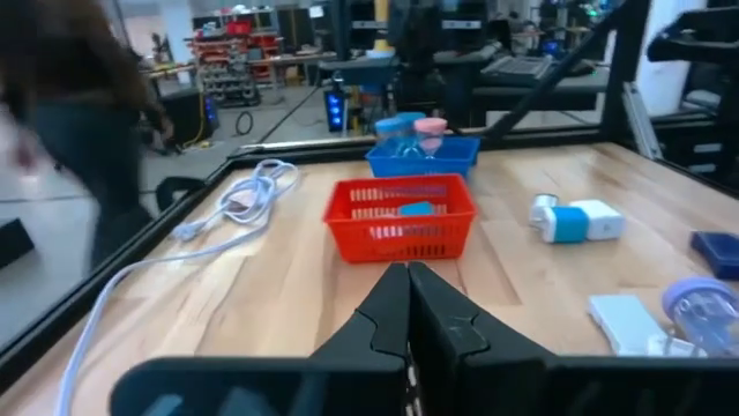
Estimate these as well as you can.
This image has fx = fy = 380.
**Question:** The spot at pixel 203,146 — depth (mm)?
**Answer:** 4035 mm

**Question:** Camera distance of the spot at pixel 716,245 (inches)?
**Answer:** 13.4 in

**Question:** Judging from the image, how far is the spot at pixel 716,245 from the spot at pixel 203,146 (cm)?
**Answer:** 433.7 cm

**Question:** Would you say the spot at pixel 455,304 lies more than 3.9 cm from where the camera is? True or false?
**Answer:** True

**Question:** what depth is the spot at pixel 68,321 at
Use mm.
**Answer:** 330 mm

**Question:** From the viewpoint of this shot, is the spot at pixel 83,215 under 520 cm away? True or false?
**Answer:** True

